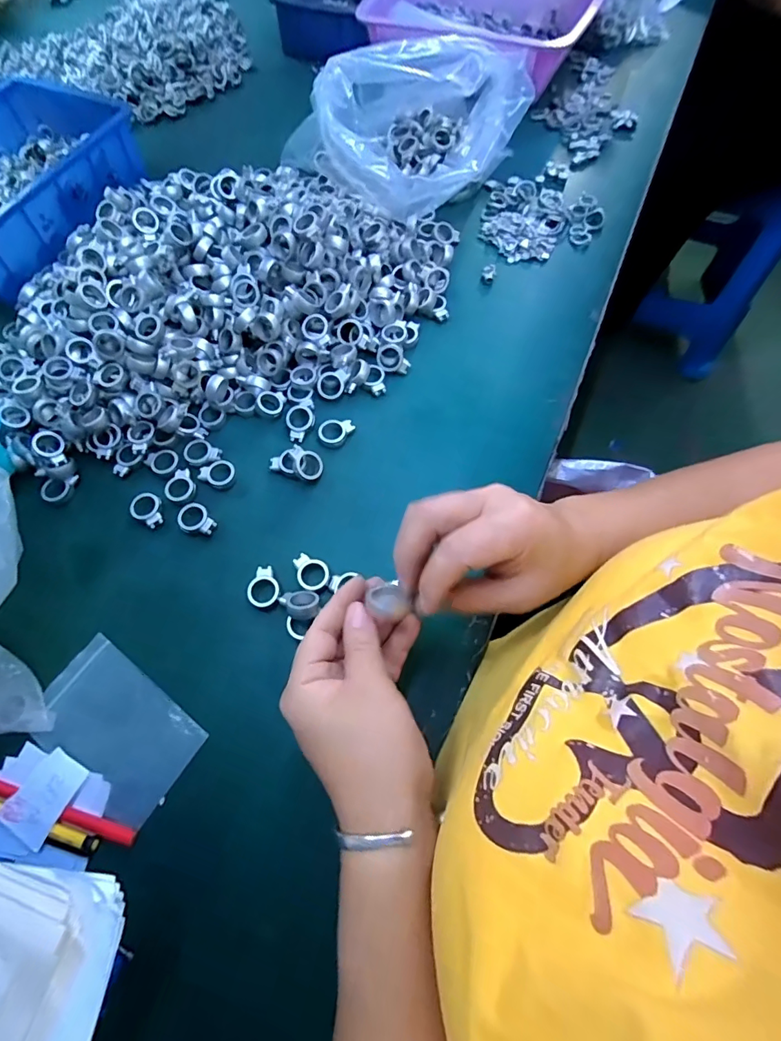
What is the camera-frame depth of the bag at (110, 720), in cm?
34.6
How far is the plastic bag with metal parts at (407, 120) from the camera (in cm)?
52.6
